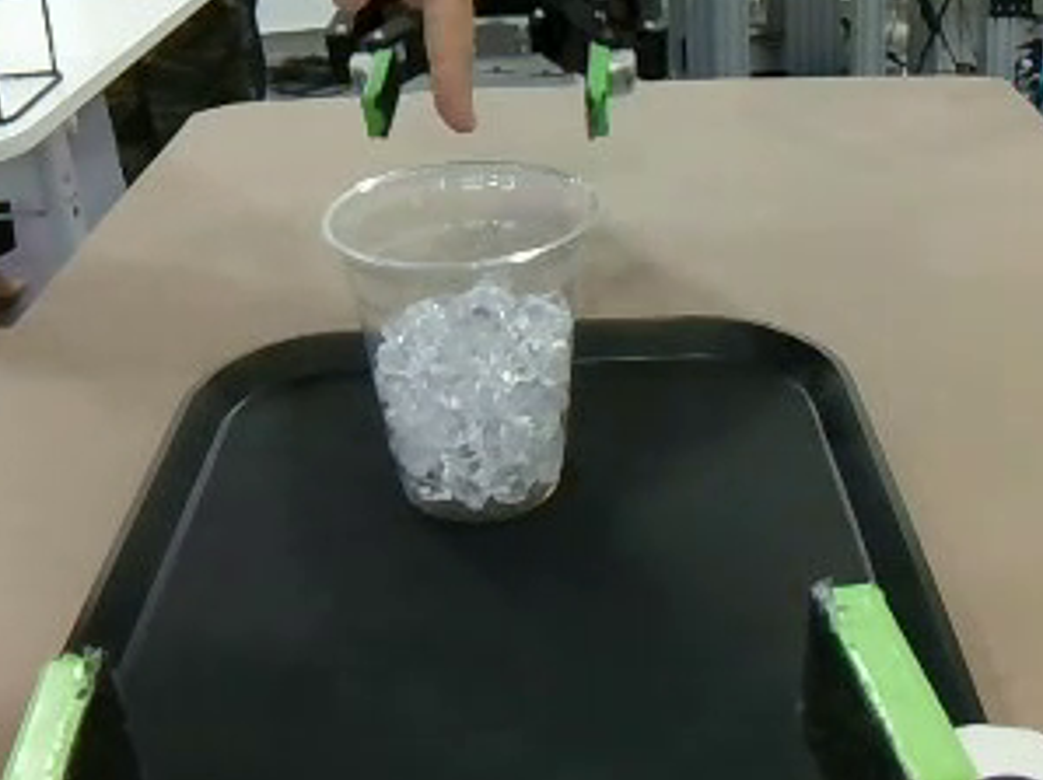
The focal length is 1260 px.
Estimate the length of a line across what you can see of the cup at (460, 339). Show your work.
Actual size ~ 12.6 cm
Opposite edges: (460, 166), (460, 519)
Apparent size = 519 - 166 = 353 px
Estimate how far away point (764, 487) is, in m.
0.444
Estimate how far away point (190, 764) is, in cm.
34.0
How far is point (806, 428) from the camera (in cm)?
47.5
